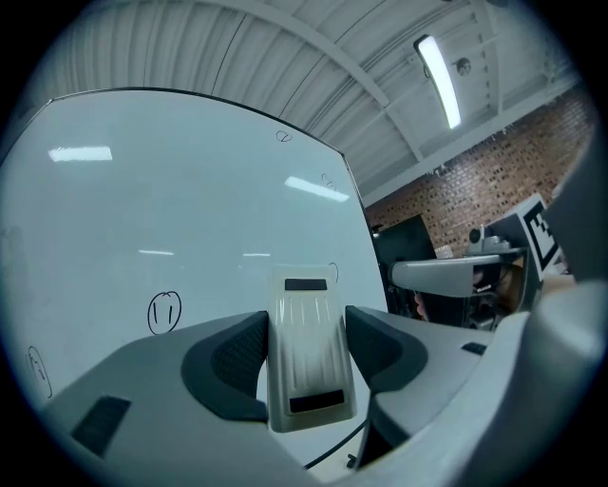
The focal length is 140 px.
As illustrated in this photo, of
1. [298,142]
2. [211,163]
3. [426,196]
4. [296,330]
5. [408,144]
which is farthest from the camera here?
[426,196]

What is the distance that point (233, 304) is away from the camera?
0.17m

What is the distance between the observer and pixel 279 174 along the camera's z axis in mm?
292

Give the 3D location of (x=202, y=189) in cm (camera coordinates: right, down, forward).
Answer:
(-15.8, -8.2, 19.1)

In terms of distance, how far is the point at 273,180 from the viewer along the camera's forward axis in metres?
0.28

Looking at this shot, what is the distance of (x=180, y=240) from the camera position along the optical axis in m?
0.15

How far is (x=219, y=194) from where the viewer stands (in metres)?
0.20

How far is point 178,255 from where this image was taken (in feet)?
0.49

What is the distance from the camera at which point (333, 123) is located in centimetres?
122.6

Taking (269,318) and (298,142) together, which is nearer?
(269,318)

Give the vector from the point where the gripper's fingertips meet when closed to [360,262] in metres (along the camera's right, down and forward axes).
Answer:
(0.135, -0.001, 0.241)

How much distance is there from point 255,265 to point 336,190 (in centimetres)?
31.5

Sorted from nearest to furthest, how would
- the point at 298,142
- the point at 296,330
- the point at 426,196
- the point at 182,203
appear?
the point at 296,330 < the point at 182,203 < the point at 298,142 < the point at 426,196

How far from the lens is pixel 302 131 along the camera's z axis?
427mm

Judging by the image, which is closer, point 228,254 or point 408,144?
point 228,254

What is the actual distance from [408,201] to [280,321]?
2389mm

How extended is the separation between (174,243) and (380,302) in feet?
1.50

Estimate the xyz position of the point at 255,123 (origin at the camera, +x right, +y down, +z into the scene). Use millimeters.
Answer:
(-131, -318, 309)

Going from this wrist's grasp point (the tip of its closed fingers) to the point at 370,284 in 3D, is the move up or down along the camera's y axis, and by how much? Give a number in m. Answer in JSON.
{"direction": "down", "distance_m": 0.057}

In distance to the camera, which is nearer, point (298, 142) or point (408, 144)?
point (298, 142)

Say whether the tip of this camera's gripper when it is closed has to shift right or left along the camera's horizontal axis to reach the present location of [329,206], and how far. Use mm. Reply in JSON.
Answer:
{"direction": "right", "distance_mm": 54}

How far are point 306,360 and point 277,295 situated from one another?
0.138ft

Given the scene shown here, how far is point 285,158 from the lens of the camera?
32.2 centimetres

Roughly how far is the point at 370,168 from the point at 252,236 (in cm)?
229.5

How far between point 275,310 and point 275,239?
0.16 m

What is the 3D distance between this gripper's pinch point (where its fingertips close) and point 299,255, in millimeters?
147

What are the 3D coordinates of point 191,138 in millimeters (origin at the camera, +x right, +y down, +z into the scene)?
(-217, -200, 199)
